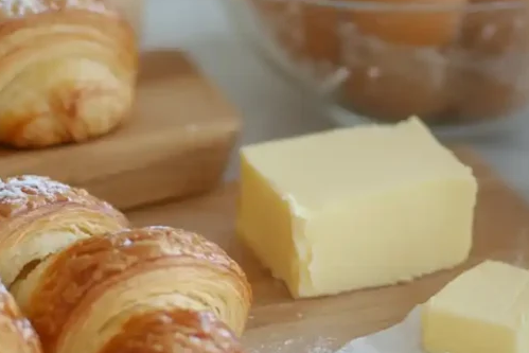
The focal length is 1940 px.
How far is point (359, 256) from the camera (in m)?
0.605
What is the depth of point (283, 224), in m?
0.600
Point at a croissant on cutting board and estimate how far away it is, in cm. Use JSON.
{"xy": [111, 306], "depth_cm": 54.1}
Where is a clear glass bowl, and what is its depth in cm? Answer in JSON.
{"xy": [371, 35], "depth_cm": 66.1}
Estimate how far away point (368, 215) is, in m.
0.601
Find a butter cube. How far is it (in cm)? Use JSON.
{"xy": [355, 207], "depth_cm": 59.8}
